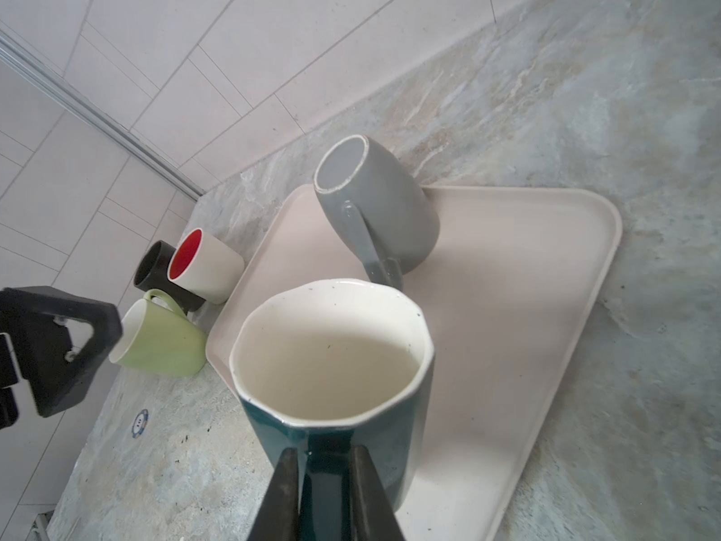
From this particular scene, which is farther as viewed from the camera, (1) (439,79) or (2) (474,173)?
(1) (439,79)

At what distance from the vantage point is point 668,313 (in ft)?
0.606

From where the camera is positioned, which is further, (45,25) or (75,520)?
(45,25)

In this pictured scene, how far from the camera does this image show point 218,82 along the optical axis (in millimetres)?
546

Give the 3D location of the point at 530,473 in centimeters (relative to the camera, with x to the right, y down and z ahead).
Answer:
(9.5, 10.8, 17.8)

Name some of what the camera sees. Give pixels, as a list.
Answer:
- handle [326, 450]

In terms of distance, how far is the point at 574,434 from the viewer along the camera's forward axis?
0.177m

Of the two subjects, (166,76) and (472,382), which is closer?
(472,382)

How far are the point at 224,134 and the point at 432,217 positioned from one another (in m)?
0.556

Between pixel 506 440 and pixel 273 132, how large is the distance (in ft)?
2.028

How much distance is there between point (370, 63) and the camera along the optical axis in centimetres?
48.7

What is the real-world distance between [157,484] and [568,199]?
51.6 cm

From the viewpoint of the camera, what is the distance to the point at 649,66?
0.864 ft

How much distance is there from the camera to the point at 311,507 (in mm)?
68

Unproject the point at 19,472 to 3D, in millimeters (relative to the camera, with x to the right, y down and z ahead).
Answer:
(-640, 352, 469)

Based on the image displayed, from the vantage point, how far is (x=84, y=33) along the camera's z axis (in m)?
0.503

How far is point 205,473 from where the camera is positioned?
1.016 ft

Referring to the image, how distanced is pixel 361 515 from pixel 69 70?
0.877 m
